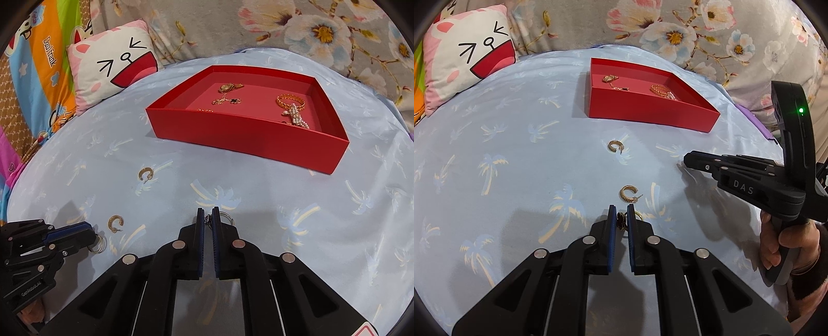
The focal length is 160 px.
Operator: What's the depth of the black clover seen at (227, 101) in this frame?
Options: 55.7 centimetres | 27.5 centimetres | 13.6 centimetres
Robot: 27.5 centimetres
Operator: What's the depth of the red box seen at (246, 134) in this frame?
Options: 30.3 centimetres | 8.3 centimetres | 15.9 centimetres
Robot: 15.9 centimetres
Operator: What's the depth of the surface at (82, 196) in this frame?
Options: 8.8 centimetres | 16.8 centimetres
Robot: 16.8 centimetres
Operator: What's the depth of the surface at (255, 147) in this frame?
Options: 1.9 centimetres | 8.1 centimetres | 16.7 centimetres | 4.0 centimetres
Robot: 16.7 centimetres
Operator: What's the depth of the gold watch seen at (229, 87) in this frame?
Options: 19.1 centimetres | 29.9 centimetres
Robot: 29.9 centimetres
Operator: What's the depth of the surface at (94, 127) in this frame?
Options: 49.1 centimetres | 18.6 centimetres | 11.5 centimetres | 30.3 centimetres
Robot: 30.3 centimetres
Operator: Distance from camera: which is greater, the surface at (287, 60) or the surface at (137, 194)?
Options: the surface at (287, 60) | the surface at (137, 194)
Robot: the surface at (287, 60)
